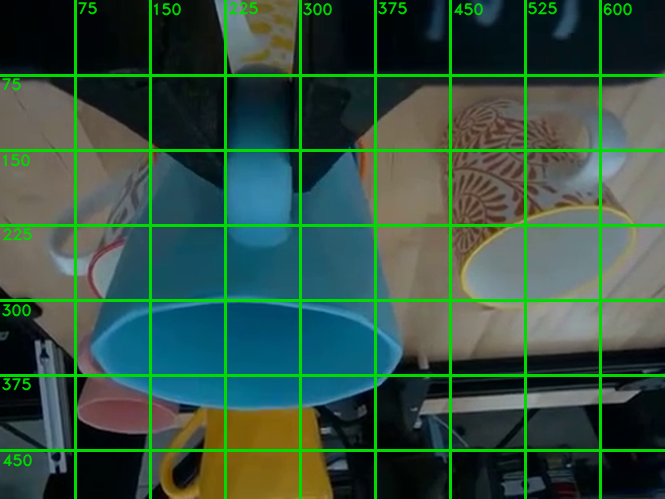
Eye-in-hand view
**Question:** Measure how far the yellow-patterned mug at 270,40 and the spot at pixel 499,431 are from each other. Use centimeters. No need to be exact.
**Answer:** 378

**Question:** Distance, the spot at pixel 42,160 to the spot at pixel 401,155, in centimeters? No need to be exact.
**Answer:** 25

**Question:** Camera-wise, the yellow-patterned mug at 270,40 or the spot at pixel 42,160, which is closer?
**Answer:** yellow-patterned mug at 270,40

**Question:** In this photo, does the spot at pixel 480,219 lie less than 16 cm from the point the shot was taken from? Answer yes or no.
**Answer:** No

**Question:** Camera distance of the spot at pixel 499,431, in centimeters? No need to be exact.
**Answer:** 343

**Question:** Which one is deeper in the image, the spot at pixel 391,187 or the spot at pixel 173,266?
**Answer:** spot at pixel 391,187

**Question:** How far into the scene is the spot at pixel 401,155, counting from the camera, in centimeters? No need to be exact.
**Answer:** 32

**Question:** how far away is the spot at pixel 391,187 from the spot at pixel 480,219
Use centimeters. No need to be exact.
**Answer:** 11

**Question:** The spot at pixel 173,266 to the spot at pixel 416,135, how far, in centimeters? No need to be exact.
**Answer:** 24

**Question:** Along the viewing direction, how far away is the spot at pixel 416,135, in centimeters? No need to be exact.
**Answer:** 30

